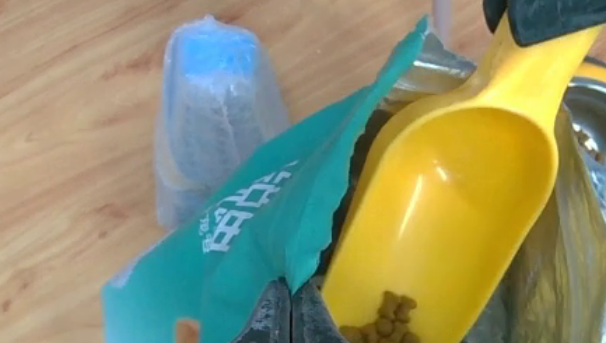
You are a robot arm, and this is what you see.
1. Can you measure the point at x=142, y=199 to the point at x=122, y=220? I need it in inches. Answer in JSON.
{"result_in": 0.9}
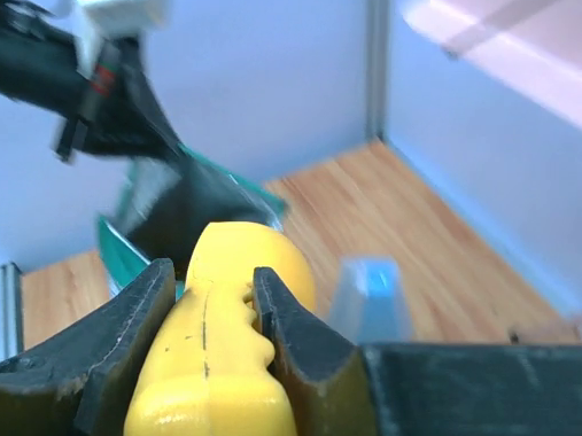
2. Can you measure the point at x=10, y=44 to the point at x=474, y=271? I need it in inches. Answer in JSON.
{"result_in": 25.8}
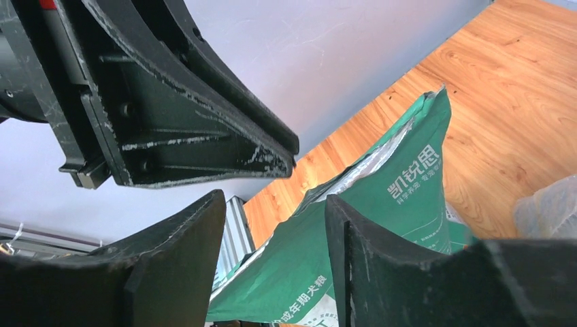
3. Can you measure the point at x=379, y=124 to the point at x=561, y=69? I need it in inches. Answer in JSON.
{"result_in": 11.1}
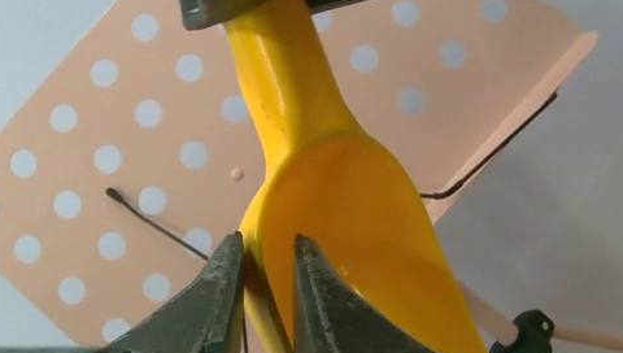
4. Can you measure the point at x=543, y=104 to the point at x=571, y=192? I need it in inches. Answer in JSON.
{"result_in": 12.3}
